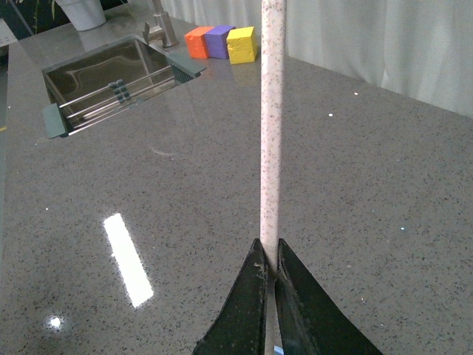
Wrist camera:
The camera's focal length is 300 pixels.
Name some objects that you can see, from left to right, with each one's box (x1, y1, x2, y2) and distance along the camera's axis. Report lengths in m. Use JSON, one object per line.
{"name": "metal faucet", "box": [143, 0, 179, 48], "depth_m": 0.913}
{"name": "orange cube", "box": [185, 27, 214, 58], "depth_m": 0.775}
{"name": "purple cube", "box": [204, 25, 236, 59], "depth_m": 0.741}
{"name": "yellow cube", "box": [227, 27, 258, 64], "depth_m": 0.690}

